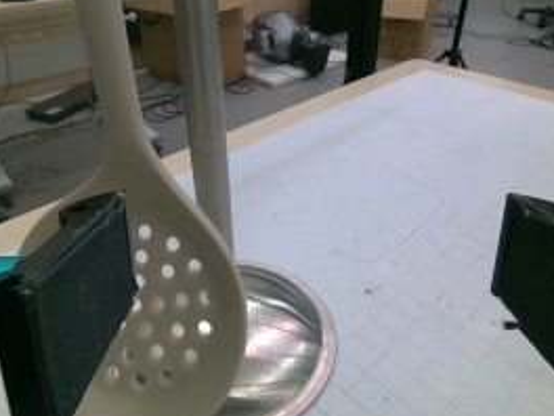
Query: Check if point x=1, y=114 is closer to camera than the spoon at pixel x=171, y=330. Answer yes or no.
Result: No
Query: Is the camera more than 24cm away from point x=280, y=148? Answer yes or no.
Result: Yes
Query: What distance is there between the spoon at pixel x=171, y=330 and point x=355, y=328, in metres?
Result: 0.177m
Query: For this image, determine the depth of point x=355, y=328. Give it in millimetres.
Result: 319mm
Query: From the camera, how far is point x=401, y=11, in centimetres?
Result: 261.2cm
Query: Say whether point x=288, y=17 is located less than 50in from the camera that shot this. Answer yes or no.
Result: No
